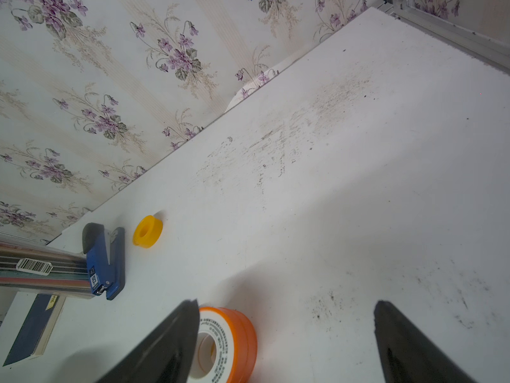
1. Lining up with the orange tape roll at <227, 341> — what's the left/right and up/down move for the gripper in cm?
4.9 cm left; 10.9 cm down
2. How far away along the pointing direction is the orange tape roll at <227, 341> from the gripper fingertips in cm?
About 5.2 cm
